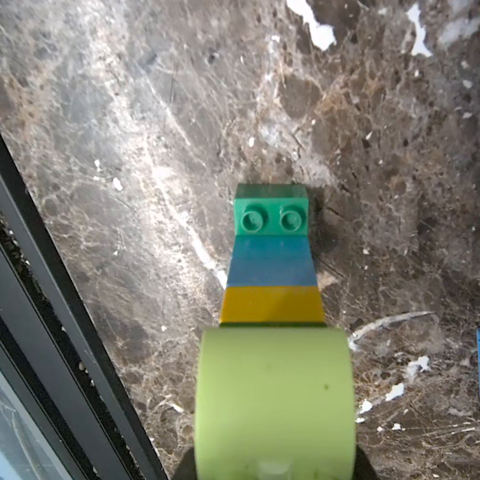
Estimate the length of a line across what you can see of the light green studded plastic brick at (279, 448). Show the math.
True span ≈ 3.1 cm
Edge pixels: (195, 448), (354, 448)
Span in pixels = 354 − 195 = 159 px
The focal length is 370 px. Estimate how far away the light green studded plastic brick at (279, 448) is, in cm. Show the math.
Depth = focal length × true span ÷ span in pixels = 370 × 3.1 ÷ 159 = 7.2 cm
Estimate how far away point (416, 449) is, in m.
0.246
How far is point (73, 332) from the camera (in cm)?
20.5
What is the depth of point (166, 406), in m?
0.229
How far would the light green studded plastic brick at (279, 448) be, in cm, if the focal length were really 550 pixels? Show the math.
Depth = focal length × true span ÷ span in pixels = 550 × 3.1 ÷ 159 = 10.7 cm
